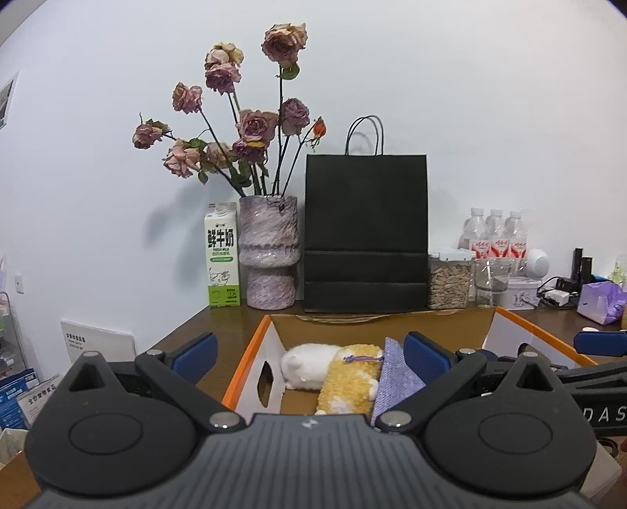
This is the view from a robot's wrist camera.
Input: Quick one: the milk carton at (222, 255) or the purple knit pouch at (396, 380), which is farther out from the camera?
Output: the milk carton
Input: Give the depth of the spot at (545, 305) relative to the camera.
Output: 21.0 inches
Input: How far away does the black paper bag at (366, 235) sit from the point where this was shot?
Output: 22.4 inches
